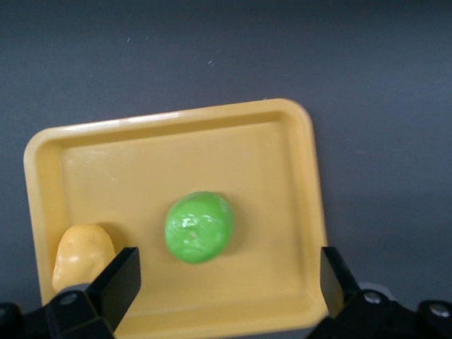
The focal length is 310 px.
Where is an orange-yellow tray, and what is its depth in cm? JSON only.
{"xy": [116, 174], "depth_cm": 37.3}
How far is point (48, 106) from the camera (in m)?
0.374
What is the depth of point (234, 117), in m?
0.350
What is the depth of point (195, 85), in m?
0.377
